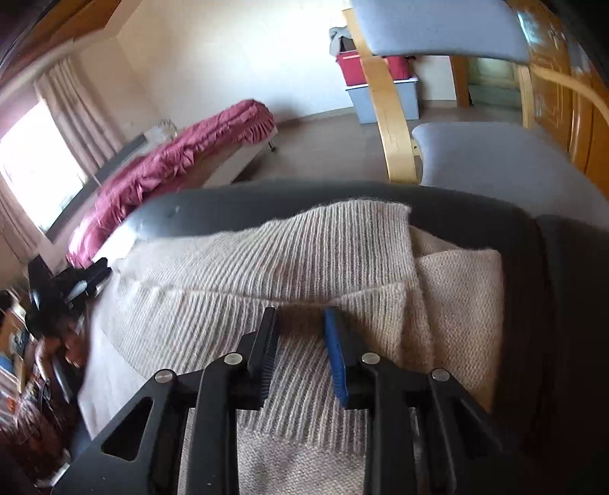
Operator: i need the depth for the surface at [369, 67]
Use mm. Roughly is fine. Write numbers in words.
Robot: two hundred nine millimetres
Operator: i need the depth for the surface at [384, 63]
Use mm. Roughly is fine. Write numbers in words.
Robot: two hundred two millimetres
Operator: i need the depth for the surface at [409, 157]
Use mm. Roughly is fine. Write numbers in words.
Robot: two hundred ten millimetres
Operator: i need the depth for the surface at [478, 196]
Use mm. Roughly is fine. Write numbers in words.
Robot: one hundred fifty-seven millimetres
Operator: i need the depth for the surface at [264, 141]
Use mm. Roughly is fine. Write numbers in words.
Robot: one thousand six hundred forty-one millimetres
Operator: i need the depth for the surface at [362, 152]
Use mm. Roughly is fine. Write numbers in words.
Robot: one thousand three hundred sixty-seven millimetres
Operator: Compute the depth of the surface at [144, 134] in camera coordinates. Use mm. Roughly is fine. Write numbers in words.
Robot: two thousand four hundred nine millimetres
